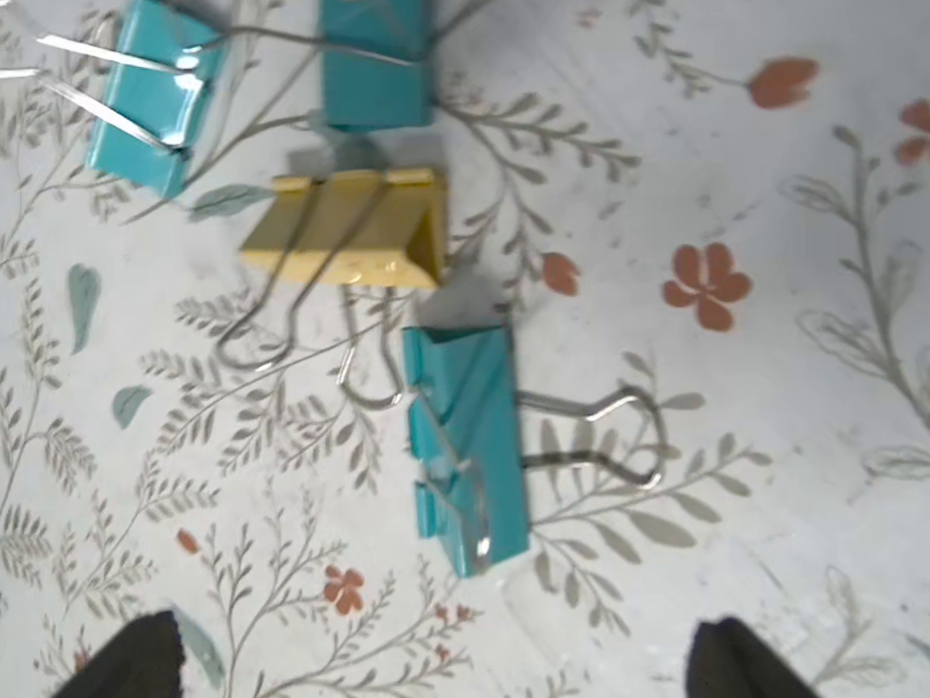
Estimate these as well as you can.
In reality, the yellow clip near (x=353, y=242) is 0.03m wide.
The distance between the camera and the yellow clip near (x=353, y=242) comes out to 0.16m.
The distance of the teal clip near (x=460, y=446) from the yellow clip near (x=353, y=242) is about 0.05m.
